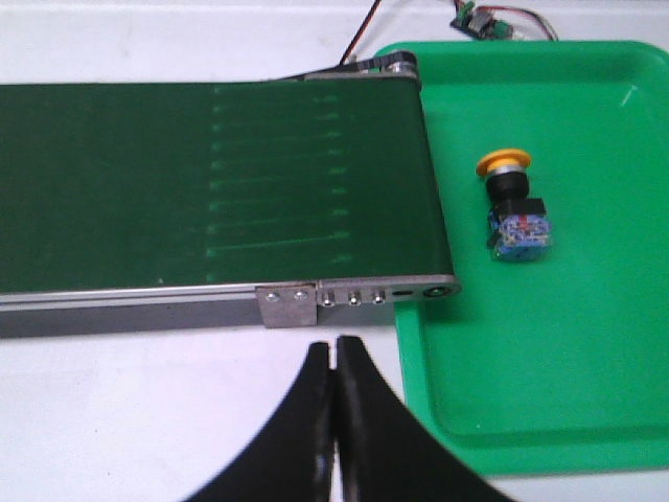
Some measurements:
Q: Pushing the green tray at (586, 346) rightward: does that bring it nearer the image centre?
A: no
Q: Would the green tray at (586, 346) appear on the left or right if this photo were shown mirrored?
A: left
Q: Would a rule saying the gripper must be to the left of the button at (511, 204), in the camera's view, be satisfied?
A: yes
